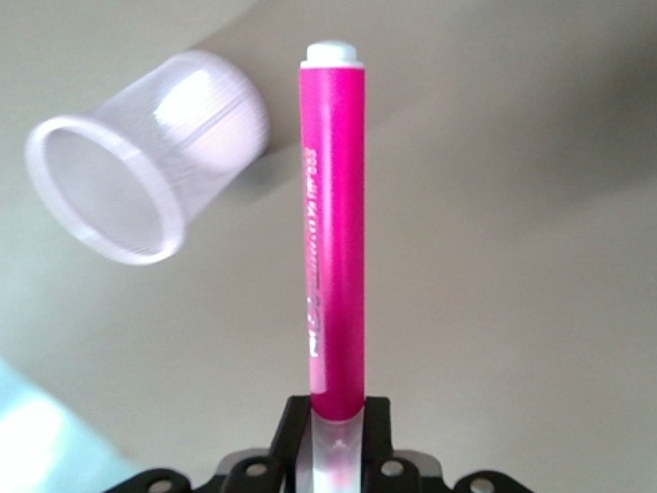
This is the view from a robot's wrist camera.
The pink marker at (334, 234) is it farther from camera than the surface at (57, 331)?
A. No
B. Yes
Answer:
A
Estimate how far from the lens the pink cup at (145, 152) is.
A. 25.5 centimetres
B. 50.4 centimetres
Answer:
A
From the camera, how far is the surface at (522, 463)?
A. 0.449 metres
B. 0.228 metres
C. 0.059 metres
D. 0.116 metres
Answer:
A
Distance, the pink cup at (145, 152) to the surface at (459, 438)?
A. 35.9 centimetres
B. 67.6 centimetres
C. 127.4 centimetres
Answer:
A
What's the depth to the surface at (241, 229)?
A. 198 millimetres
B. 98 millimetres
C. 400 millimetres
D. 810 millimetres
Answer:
C
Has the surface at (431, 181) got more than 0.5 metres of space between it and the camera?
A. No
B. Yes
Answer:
A
